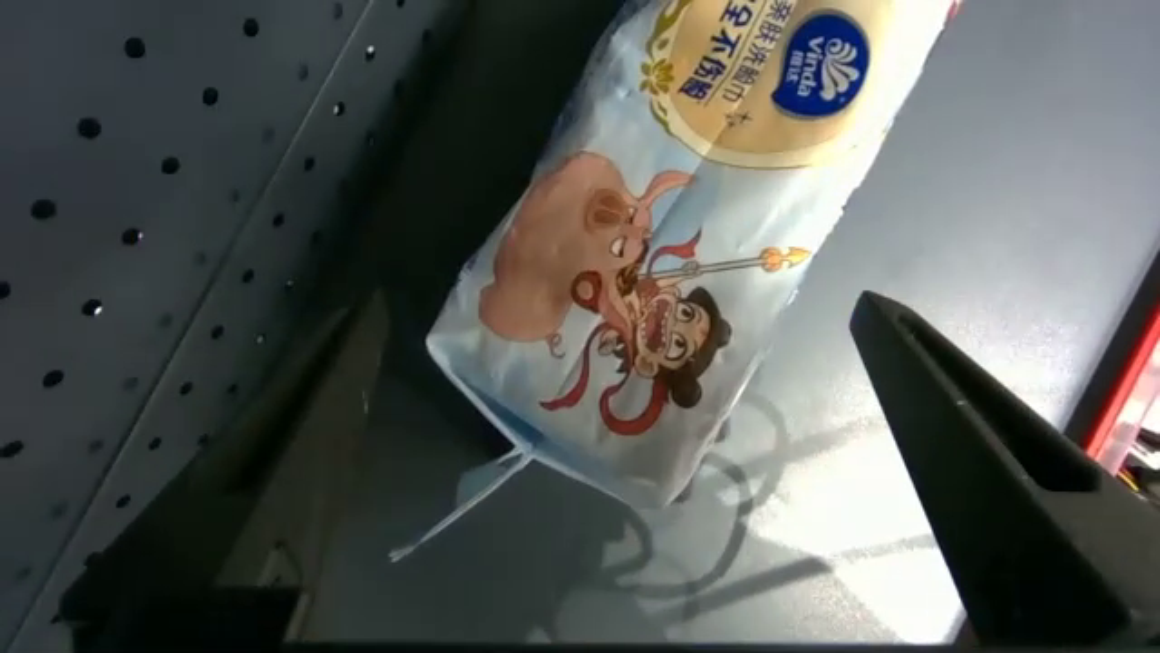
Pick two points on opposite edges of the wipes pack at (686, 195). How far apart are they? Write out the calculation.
Actual span ~ 7.1 cm
Endpoints: (558, 122), (806, 264)
Apparent span = sqrt((806 - 558)**2 + (264 - 122)**2) = 286 px
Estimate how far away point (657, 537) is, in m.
0.230
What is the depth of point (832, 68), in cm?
12.7
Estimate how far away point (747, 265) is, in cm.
12.7
